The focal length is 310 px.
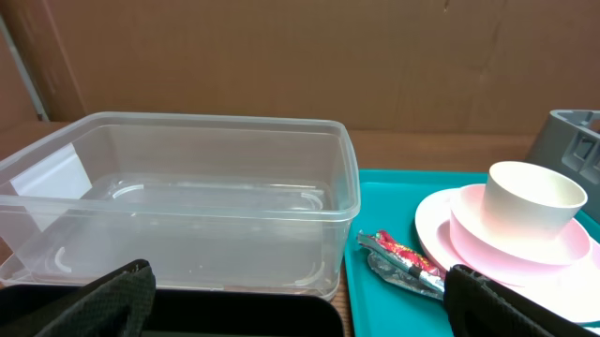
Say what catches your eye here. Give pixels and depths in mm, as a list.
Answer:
- wrapper (403, 260): 278 mm

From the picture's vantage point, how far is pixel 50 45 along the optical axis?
56.6 cm

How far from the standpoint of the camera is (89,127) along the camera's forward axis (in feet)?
1.211

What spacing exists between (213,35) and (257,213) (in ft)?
1.420

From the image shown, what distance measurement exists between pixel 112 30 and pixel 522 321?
682mm

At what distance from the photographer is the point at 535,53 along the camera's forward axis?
53.7cm

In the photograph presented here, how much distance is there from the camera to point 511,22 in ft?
1.681

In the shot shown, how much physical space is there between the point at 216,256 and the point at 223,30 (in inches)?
16.74

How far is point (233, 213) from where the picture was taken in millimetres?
231

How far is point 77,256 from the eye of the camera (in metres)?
0.280

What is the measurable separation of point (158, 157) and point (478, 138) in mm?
568

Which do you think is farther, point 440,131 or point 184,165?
point 440,131

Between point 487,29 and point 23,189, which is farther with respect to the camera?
point 487,29

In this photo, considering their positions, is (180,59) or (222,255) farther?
(180,59)

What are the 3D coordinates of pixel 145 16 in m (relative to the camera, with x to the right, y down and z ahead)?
(-0.274, -0.270, 0.532)

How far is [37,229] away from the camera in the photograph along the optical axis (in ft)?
0.847

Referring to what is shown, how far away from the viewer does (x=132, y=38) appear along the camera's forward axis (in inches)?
21.76

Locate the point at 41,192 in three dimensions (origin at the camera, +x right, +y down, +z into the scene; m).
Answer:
(-0.259, 0.023, 0.300)
